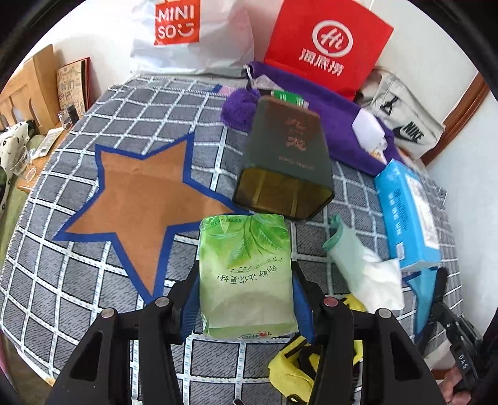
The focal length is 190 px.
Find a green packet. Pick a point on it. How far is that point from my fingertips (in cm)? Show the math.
Where the fingertips would meet: at (245, 266), depth ~ 13.1 cm
Green packet: at (244, 252), depth ~ 10.4 cm
Ahead = object depth - fingertip depth = 10.4 - 13.1 = -2.7 cm
Right of the fingertips ~ 0.0 cm
Down from the fingertips ~ -1.5 cm
Straight-line distance = sqrt(ahead**2 + right**2 + down**2) = sqrt((-2.7)**2 + 0.0**2 + (-1.5)**2) = 3.1 cm
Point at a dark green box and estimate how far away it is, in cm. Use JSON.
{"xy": [286, 172], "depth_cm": 13.7}
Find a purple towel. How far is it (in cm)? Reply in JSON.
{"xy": [338, 113], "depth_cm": 33.5}
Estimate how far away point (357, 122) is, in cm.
29.8
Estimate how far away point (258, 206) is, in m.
0.18
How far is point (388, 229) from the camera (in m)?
0.22
